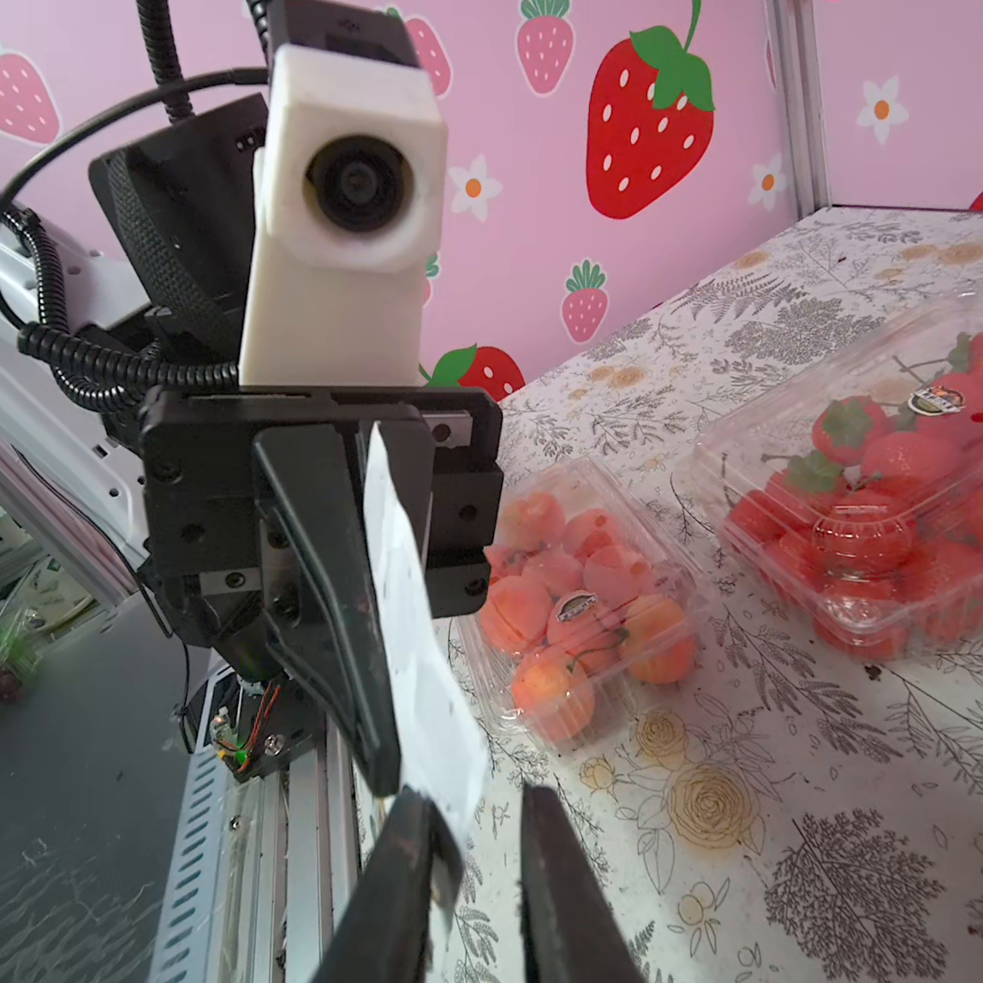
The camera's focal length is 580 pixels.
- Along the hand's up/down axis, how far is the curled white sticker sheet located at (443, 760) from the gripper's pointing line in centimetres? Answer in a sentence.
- The up/down offset of the curled white sticker sheet from the tool axis, in the gripper frame, is 1.3 cm up.
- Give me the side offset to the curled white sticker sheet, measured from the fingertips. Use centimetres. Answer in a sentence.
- The left/right gap between the gripper fingers and the curled white sticker sheet measures 0.5 cm to the left.
